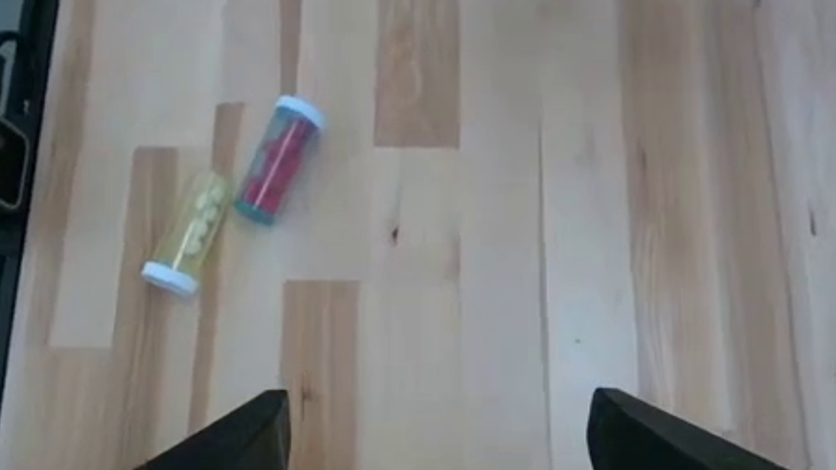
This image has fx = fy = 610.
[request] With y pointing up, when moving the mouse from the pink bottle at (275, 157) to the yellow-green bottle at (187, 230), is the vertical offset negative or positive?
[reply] negative
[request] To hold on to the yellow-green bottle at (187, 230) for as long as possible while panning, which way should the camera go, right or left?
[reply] left
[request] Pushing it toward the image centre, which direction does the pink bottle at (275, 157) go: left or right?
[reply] right
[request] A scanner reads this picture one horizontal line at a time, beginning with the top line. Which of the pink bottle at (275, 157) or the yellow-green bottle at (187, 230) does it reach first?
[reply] the pink bottle
